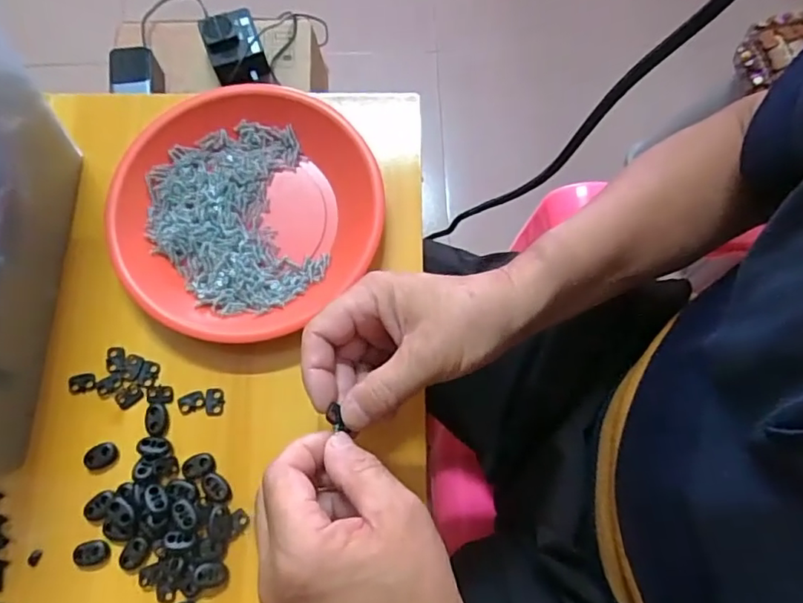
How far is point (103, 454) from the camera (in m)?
0.373
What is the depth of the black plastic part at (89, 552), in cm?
36.0
